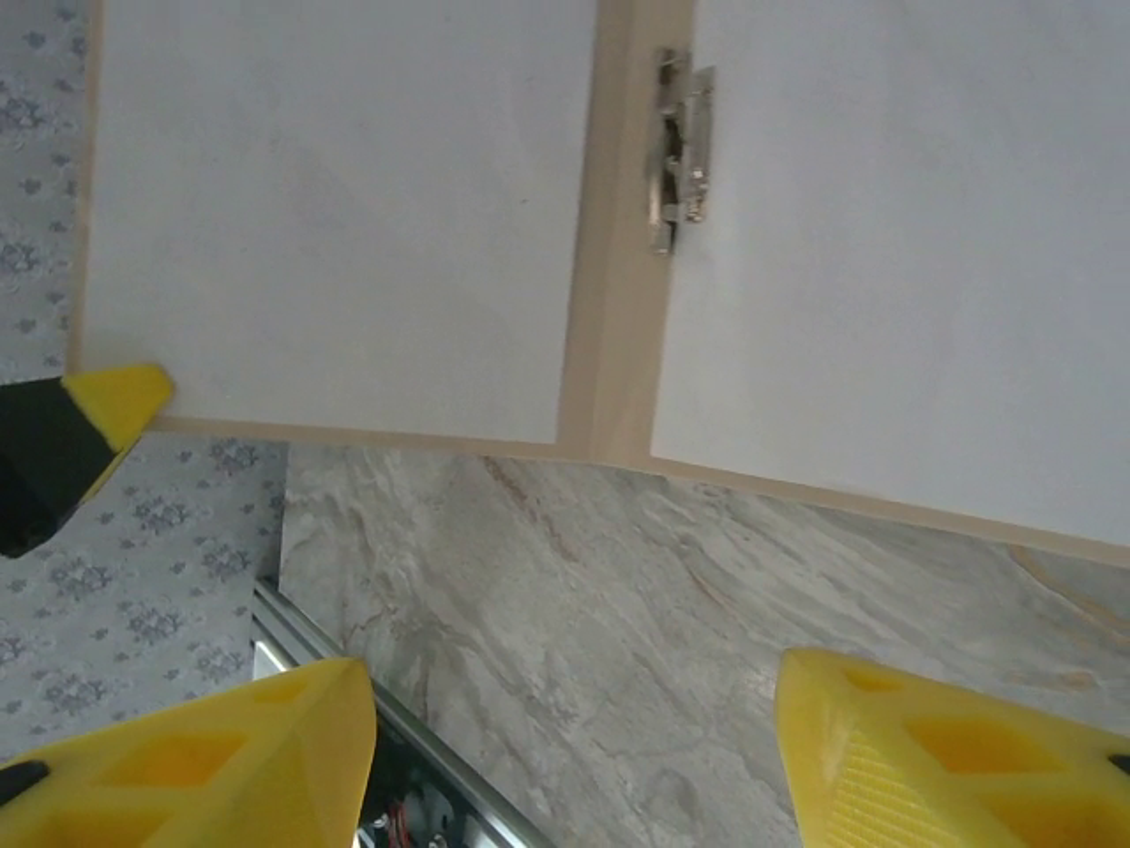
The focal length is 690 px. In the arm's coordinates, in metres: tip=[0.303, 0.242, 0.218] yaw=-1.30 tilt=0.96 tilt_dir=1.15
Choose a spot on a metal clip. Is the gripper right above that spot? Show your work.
Metal clip: at (680, 122)
Spot straight below the gripper: (1017, 566)
Error right in the picture ≈ -0.121 m
Error up in the picture ≈ 0.202 m
Picture right, in the arm's axes = (cos(yaw), sin(yaw)) = (cos(-1.30), sin(-1.30)) = (0.267, -0.964)
Picture up, in the arm's axes = (-sin(yaw), cos(yaw)) = (0.964, 0.267)
Move = error right · picture right + error up · picture up = -0.121 · (0.267, -0.964) + 0.202 · (0.964, 0.267) = (0.162, 0.171) m
New position = tip + move = (0.303, 0.242) + (0.162, 0.171) = (0.465, 0.413) m
Distance to move = √(0.162² + 0.171²) = 0.236 m
Lined up (within 0.02 m)? 0.236 ≥ 0.02, so no
